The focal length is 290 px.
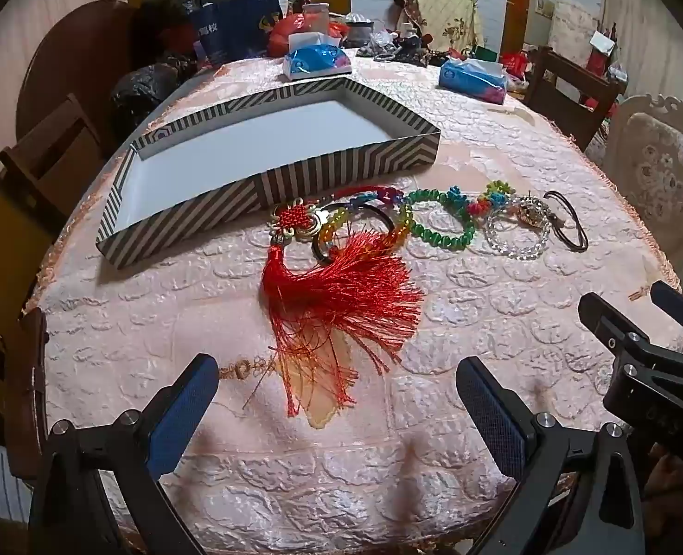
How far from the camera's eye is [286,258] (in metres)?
0.202

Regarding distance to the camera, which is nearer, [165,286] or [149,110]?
[165,286]

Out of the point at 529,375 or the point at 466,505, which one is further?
the point at 529,375

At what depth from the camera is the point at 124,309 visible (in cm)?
17.6

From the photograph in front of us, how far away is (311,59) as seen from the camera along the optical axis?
0.460 metres

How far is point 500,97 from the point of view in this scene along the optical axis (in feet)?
1.316

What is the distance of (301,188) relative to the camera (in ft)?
0.755

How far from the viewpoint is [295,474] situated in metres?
0.118

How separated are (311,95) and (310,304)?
0.345 metres

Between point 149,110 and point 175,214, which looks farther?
point 149,110

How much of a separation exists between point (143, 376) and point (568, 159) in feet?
1.856

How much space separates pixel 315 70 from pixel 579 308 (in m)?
0.593

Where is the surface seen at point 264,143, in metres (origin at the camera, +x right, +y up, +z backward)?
(-0.089, 0.156, -0.300)

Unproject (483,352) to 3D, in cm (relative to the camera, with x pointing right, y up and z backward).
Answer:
(8.6, -4.5, -15.4)

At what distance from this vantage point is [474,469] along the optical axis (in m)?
0.114

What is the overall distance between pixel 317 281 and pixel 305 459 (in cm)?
10.1

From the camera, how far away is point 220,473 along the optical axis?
0.381 feet

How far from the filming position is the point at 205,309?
17.7 cm

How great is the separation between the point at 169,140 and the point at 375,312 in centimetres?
37.0

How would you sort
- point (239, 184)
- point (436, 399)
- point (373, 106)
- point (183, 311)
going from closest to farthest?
point (436, 399) < point (183, 311) < point (239, 184) < point (373, 106)

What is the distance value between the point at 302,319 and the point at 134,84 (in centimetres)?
95.5

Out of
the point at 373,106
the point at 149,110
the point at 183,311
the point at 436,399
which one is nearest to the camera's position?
the point at 436,399

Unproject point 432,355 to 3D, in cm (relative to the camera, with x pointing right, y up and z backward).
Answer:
(5.3, -4.5, -15.6)
